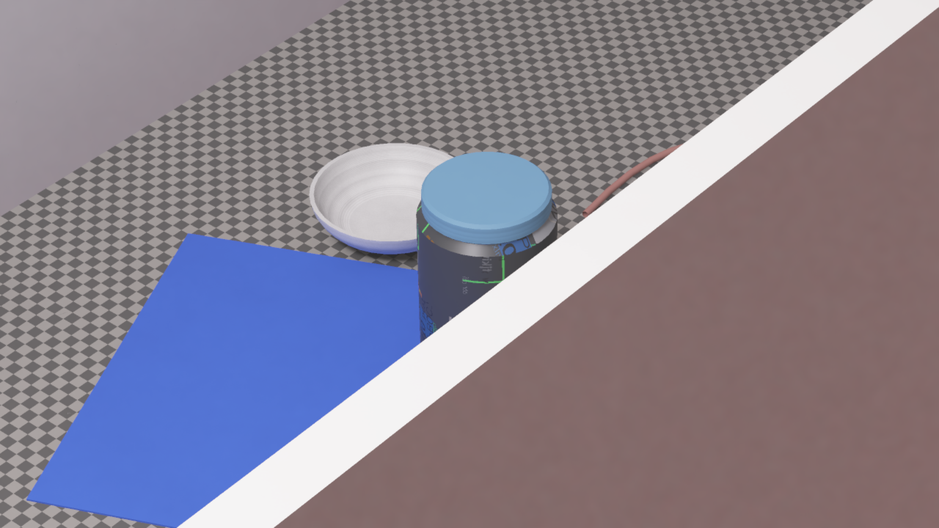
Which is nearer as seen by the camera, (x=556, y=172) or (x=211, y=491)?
(x=211, y=491)

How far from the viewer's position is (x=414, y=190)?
1.774 m

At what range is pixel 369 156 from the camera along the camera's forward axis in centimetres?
177.7

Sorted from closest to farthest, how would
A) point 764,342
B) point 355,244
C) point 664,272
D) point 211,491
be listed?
point 664,272, point 764,342, point 211,491, point 355,244

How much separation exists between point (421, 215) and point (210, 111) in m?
0.359

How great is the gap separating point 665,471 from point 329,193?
0.921m

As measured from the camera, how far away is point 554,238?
156.2cm

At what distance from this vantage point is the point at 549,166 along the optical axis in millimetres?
1808

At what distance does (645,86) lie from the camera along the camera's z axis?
6.193 ft

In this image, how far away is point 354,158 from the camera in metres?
1.772

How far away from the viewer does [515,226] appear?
1.526 meters

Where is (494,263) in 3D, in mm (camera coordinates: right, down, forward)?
(15, 0, 1534)

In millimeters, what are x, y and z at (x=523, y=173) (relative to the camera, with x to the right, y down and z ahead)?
(33, -56, 1564)

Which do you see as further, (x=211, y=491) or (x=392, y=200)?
(x=392, y=200)

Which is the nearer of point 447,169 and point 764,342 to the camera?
point 764,342

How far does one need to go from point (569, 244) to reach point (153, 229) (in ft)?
3.306

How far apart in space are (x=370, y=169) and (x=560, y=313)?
3.370ft

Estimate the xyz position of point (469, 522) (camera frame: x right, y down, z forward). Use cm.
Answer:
(0.0, 7.8, 76.5)

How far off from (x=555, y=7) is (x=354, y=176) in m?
0.286

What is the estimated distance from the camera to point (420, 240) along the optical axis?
61.35 inches

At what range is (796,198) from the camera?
2.802 ft

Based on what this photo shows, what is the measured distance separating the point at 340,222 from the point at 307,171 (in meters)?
0.078

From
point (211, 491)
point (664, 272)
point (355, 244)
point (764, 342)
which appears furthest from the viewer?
point (355, 244)
